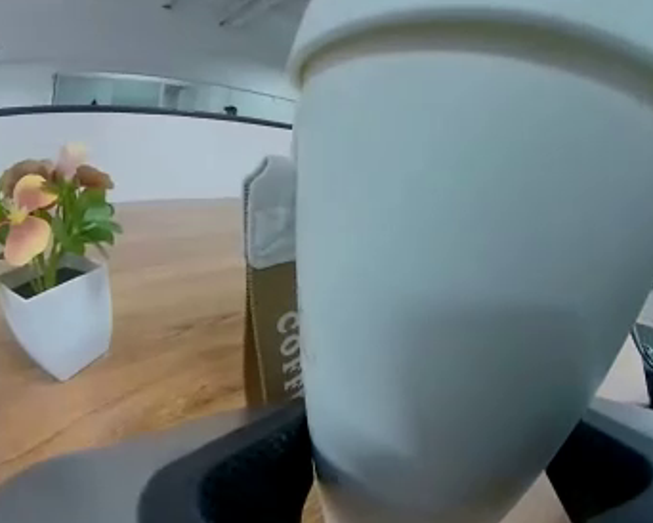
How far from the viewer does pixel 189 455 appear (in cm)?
8.8

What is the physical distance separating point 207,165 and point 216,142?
7.1 cm

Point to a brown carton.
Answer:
[272, 302]

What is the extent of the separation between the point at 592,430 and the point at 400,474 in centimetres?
7.4

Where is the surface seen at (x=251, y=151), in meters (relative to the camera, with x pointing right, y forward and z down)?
(-0.246, 0.914, -0.338)

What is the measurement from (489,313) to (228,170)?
0.95 meters

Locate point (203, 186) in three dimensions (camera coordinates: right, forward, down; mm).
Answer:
(-367, 865, -215)

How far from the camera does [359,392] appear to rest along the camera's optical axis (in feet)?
0.26

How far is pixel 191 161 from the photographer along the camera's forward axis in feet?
2.69

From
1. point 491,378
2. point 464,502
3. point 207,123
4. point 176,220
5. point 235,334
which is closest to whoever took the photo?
point 491,378

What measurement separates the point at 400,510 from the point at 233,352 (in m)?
0.18

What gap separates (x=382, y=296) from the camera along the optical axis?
2.56 inches

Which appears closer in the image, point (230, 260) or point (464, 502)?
point (464, 502)

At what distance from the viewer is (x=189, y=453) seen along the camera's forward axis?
0.09 m

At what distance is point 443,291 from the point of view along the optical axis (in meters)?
0.06

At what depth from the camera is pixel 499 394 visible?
59 millimetres

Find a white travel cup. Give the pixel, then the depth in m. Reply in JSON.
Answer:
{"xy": [487, 273], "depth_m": 0.051}

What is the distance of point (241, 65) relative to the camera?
4471 mm

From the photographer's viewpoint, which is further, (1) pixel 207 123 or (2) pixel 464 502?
(1) pixel 207 123
